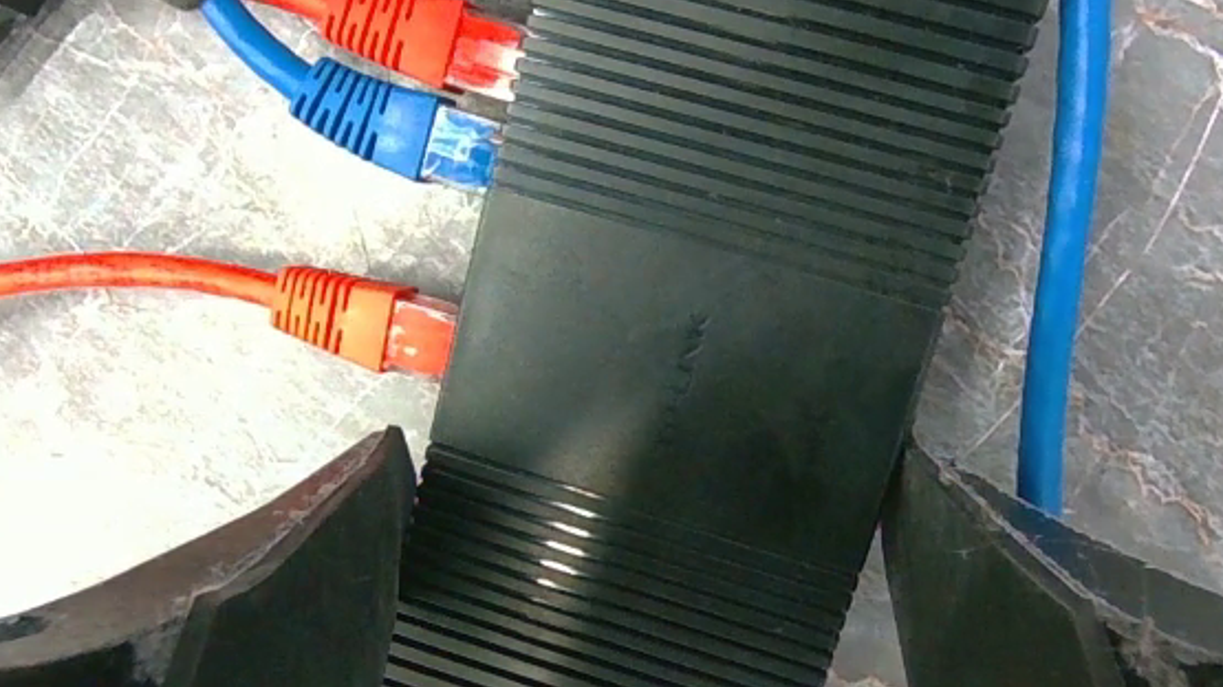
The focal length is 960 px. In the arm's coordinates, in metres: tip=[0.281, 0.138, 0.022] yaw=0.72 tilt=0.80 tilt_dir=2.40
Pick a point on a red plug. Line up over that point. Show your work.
Red plug: pixel (417, 31)
Going straight down, the gripper lands at: (646, 449)
Offset right in the picture ≈ -0.033 m
Offset up in the picture ≈ 0.064 m
Picture right, in the arm's axes = (cos(yaw), sin(yaw)) = (cos(0.72), sin(0.72)) = (0.752, 0.659)
Picture up, in the arm's axes = (-sin(yaw), cos(yaw)) = (-0.659, 0.752)
Move = offset right * picture right + offset up * picture up = -0.033 * (0.752, 0.659) + 0.064 * (-0.659, 0.752) = (-0.067, 0.026) m
Goal = tip + move = (0.281, 0.138) + (-0.067, 0.026) = (0.214, 0.164) m
Length of the move = sqrt((-0.067)^2 + 0.026^2) = 0.072 m
Lined up to begin with (within 0.02 m)? 0.072 >= 0.02, so no
